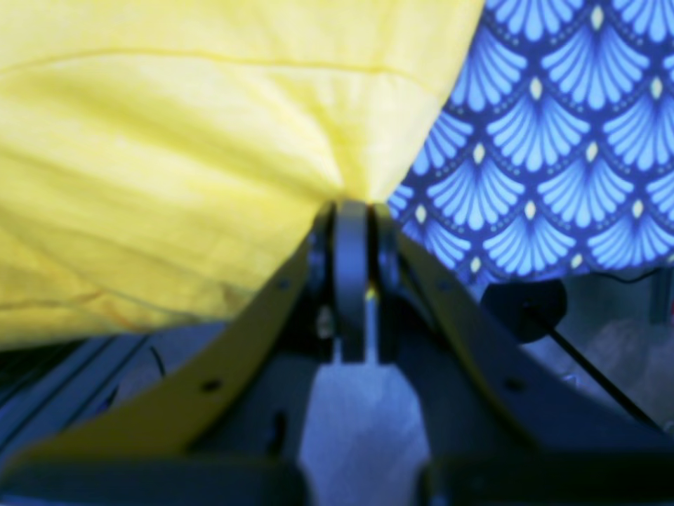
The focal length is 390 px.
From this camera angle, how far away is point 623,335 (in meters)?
0.844

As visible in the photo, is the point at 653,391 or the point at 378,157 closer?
the point at 378,157

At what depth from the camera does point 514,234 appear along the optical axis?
13.4 cm

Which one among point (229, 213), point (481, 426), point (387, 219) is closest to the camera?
point (481, 426)

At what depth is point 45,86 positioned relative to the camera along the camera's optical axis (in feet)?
0.406

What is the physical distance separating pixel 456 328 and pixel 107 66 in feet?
0.408

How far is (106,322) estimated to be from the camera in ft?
0.484

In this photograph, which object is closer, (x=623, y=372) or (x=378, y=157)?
(x=378, y=157)

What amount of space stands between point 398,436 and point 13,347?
102.9 cm

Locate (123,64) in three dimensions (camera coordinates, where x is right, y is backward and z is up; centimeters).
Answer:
(-6.3, -11.9, 5.6)

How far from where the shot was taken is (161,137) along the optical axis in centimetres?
12.8

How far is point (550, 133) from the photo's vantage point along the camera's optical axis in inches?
4.85

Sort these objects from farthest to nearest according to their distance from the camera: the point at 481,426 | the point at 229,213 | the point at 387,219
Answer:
1. the point at 229,213
2. the point at 387,219
3. the point at 481,426

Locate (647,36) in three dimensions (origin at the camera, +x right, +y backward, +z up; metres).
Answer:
(0.097, -0.112, 0.068)

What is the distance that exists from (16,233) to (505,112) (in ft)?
0.553

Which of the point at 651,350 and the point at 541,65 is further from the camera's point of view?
the point at 651,350

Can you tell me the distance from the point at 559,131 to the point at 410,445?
1.088m

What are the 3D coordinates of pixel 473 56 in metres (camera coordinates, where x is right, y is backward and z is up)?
(0.043, -0.117, 0.061)

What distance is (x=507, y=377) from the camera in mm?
58

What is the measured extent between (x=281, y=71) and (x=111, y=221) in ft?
0.246

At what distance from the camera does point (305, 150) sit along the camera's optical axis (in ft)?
0.379

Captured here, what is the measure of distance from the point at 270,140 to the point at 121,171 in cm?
5.3

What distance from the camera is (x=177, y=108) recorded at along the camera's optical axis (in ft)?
0.401
